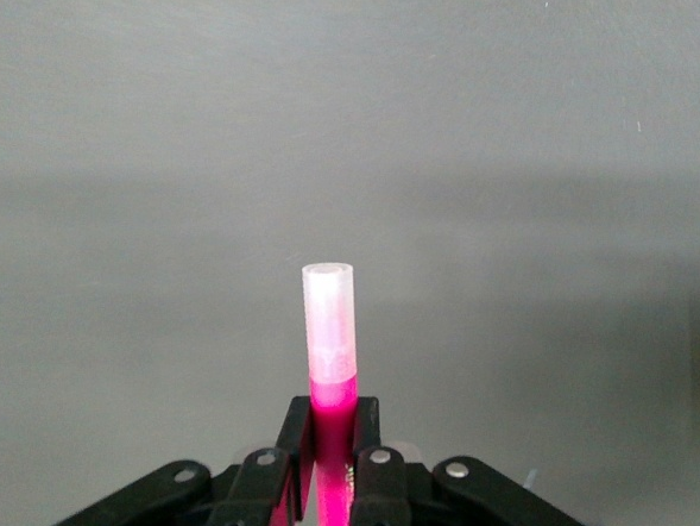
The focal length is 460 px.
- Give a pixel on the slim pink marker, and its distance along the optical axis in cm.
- (x=330, y=359), 14.6 cm
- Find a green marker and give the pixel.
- I'd need a view that shows the green marker, and this one doesn't.
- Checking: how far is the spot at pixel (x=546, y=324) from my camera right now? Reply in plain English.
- Around 32.6 cm.
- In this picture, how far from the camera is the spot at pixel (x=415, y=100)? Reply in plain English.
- 28.1 cm from the camera.
